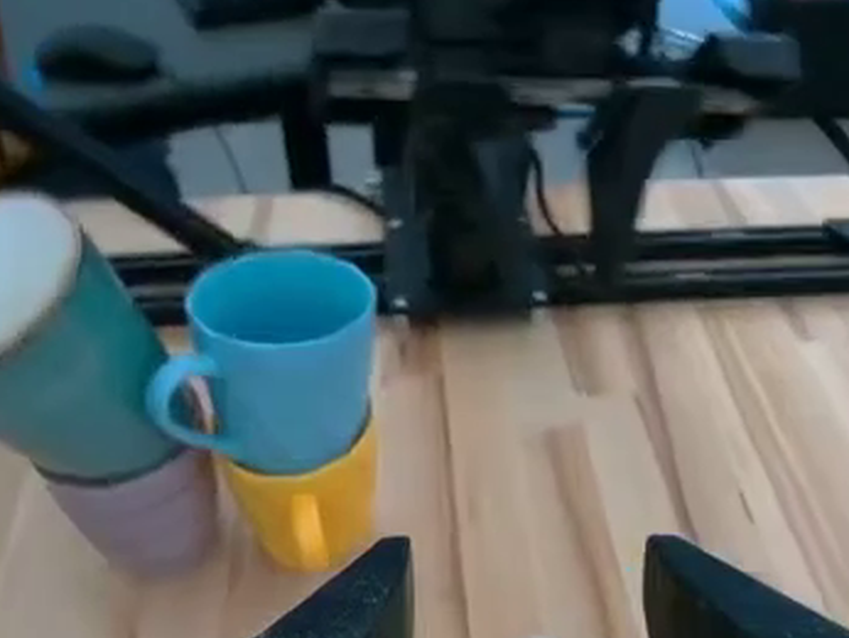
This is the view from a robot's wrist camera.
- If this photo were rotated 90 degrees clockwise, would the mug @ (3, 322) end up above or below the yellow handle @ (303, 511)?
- Above
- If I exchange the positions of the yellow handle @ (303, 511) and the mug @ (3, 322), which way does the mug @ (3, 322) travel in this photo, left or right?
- Right
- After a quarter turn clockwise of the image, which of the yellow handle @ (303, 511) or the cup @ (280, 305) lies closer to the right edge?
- The cup
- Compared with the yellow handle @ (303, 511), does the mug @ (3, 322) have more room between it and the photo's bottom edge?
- Yes
